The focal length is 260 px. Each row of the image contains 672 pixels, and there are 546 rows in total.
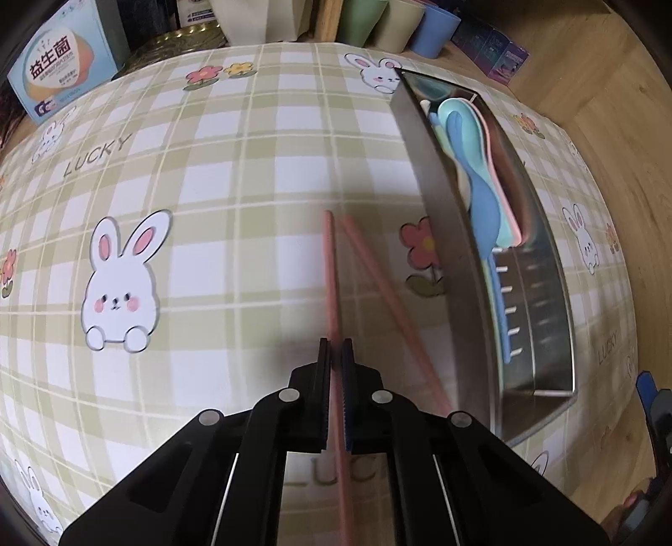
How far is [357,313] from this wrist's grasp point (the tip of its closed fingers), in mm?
23

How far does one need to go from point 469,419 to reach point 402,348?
7.4 cm

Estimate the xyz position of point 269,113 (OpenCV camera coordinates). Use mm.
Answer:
(-53, -134, 174)

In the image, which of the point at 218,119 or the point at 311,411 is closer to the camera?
the point at 311,411

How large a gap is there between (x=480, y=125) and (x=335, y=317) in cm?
20.7

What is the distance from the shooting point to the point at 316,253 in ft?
0.480

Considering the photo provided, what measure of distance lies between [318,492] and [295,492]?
1.3cm

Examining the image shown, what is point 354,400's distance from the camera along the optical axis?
8.1cm

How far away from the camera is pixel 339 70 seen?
209 mm

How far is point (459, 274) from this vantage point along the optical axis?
0.435ft

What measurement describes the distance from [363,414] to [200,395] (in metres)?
0.091

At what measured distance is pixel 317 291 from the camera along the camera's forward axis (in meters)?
0.141

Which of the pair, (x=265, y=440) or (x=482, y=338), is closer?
(x=265, y=440)

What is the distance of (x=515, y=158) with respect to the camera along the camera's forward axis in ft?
0.512

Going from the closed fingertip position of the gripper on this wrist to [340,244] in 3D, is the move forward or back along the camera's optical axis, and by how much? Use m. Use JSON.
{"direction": "forward", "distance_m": 0.020}

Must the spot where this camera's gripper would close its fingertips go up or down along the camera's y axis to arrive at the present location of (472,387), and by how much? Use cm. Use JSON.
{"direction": "down", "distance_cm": 2.5}

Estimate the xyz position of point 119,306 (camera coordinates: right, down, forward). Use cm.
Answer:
(-13.2, 1.7, 11.8)

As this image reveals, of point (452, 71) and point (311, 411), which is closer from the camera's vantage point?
point (311, 411)

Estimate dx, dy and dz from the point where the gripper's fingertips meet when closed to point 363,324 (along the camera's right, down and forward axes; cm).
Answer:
(1.7, -1.0, 0.9)

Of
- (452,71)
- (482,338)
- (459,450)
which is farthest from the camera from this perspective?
(452,71)

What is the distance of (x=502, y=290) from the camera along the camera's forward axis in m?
0.163

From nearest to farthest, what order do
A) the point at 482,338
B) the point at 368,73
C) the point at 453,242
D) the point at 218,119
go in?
the point at 482,338 → the point at 453,242 → the point at 218,119 → the point at 368,73

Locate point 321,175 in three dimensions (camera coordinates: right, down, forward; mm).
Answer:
(-8, -69, 162)

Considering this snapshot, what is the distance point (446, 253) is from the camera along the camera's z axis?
147mm

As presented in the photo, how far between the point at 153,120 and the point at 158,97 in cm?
4.6

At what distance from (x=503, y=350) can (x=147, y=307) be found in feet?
0.761

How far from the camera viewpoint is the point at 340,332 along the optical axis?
5.32 inches
